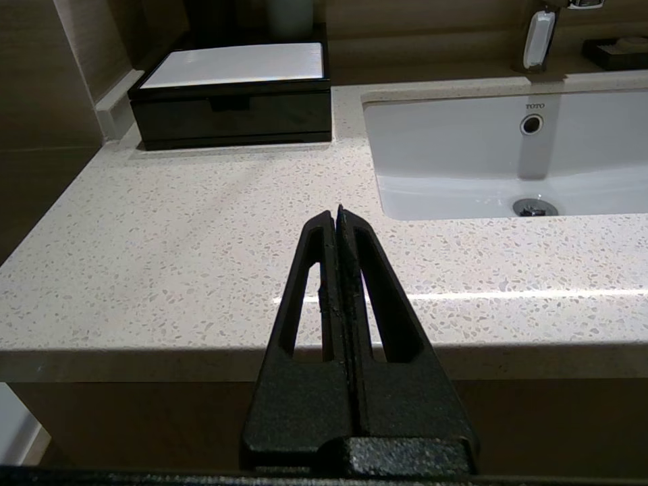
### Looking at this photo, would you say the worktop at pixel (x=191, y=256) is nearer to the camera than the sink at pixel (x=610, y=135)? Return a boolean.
true

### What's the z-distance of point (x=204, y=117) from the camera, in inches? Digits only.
18.5

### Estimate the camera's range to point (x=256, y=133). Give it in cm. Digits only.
48.4

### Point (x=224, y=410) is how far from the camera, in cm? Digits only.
33.4

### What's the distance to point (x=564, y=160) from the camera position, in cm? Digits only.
66.9

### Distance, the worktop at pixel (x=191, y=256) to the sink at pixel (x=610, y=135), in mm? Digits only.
612

